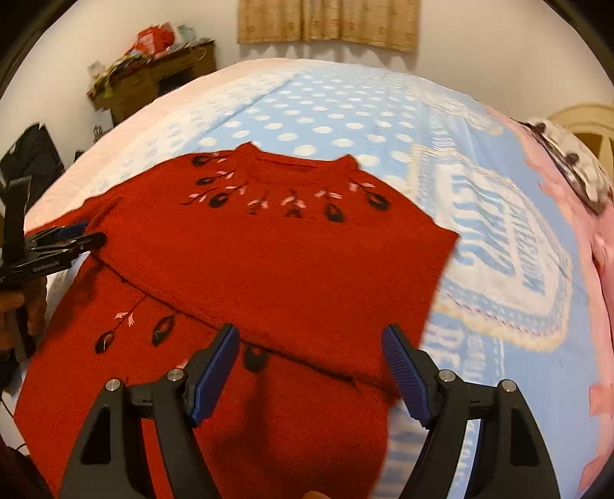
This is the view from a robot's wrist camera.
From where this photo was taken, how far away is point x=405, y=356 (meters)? 0.083 m
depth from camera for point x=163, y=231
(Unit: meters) 0.212 m
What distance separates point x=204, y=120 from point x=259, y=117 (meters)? 0.129 m
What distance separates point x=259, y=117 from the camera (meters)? 0.381 m
